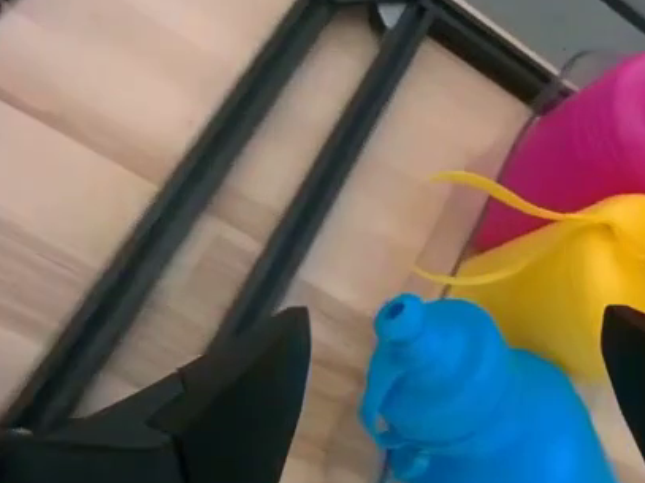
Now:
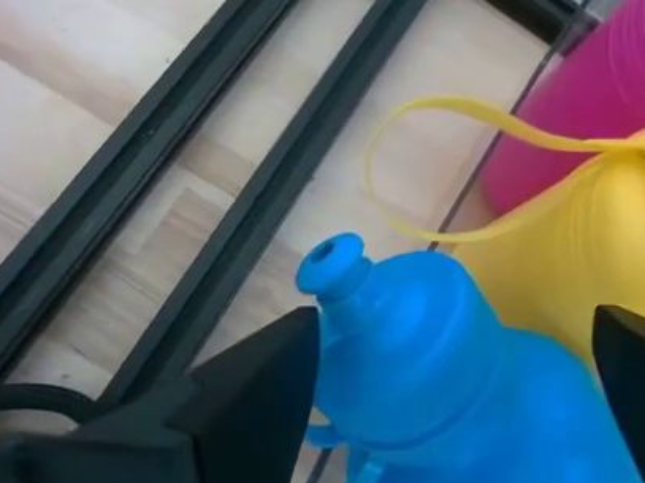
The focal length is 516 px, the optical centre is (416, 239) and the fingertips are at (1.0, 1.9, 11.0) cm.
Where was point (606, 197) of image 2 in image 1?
[581, 256]
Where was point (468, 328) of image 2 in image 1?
[493, 360]
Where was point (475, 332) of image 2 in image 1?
[497, 361]
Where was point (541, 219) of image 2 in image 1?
[533, 269]
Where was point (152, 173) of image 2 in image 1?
[191, 224]
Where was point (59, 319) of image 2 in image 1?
[115, 356]
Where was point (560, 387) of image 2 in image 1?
[556, 401]
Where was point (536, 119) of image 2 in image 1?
[521, 181]
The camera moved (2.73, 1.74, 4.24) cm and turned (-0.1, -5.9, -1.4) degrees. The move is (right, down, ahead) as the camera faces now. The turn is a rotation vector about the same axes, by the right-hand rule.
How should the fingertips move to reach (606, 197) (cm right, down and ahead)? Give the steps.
In image 1: (581, 256)
Lens distortion: small
Corrected for the turn = (581, 256) rotated by (0.1, 5.9, 1.4) degrees = (641, 261)
Disparity in y = 261 - 197 = 64 px
Pixels from centre = 261 - 239 = 22 px
Depth = (focal length * move down - pixels from centre * move ahead) / disparity = (516 * 1.74 - 22 * 4.24) / 64 = (897.84 - 93.28) / 64 = 804.56 / 64 = 12.6 cm
Right of the camera = (x - centre x) * depth / focal length = (606 - 416) * 12.6 / 516 = 4.6 cm
Down from the camera = (y - centre y) * depth / focal length = (197 - 239) * 12.6 / 516 = -1.0 cm
Offset = (right, down, depth) - fingertips = (4.6, -1.0, 12.6) - (1.0, 1.9, 11.0) = (3.6, -2.9, 1.6) cm
Between the fingers? no
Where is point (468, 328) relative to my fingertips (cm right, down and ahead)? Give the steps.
In image 1: (493, 360)
Lens distortion: small
Corrected for the turn = (493, 360) rotated by (0.1, 5.9, 1.4) degrees = (545, 364)
Disparity in x = 545 - 468 = 77 px
Pixels from centre = 545 - 416 = 129 px
Depth = (focal length * move right - pixels from centre * move ahead) / disparity = (516 * 2.73 - 129 * 4.24) / 77 = (1408.68 - 546.96) / 77 = 861.72 / 77 = 11.2 cm
Right of the camera = (x - centre x) * depth / focal length = (468 - 416) * 11.2 / 516 = 1.1 cm
Down from the camera = (y - centre y) * depth / focal length = (328 - 239) * 11.2 / 516 = 1.9 cm
Offset = (right, down, depth) - fingertips = (1.1, 1.9, 11.2) - (1.0, 1.9, 11.0) = (0.1, 0.0, 0.2) cm
Between the fingers? yes
